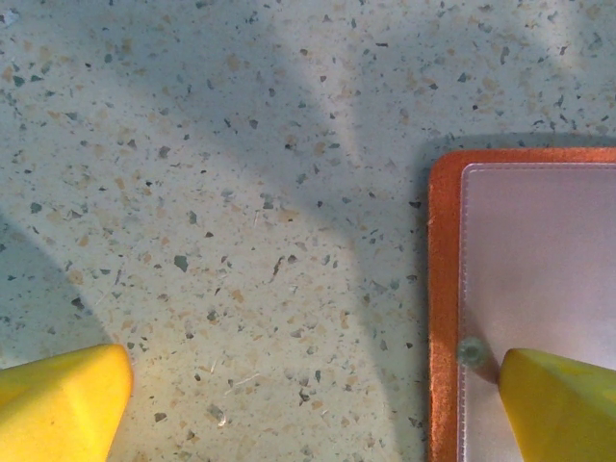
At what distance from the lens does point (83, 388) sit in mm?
77

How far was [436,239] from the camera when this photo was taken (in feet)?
0.33

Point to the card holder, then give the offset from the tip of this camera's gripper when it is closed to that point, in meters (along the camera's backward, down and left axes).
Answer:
(443, 308), offset (-0.008, -0.013, -0.035)

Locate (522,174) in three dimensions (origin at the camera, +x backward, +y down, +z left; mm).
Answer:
(-104, -16, -60)

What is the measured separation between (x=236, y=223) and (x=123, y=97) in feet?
0.14

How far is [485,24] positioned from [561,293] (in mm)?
78

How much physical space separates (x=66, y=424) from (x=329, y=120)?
8.9 centimetres

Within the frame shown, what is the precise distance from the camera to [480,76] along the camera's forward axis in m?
0.10

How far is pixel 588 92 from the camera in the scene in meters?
0.10

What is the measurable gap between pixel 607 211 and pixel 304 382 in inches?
3.84

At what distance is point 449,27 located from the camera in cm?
10.2

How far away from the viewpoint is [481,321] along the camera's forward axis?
0.10 meters

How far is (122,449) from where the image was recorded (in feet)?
0.31

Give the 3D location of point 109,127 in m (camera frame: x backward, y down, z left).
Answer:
(-0.096, -0.026, 0.051)

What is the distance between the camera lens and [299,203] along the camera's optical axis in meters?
0.10
